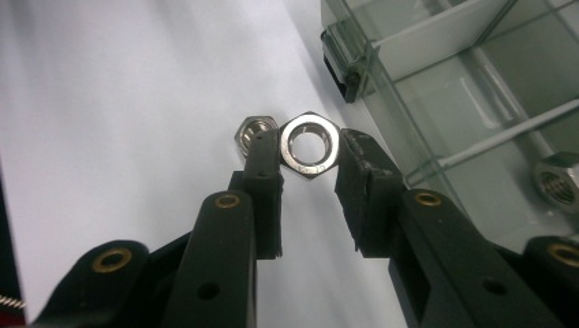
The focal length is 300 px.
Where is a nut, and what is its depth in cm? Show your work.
Pixel: (556, 174)
Edges: (556, 153), (556, 205)
Apparent span = 205 - 153 = 52 px
True span ≈ 2.1 cm
Depth = focal length × true span / apparent span = 300 × 2.1 / 52 = 12.1 cm
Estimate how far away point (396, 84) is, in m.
0.146
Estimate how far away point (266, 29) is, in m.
0.163
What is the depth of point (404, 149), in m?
0.115
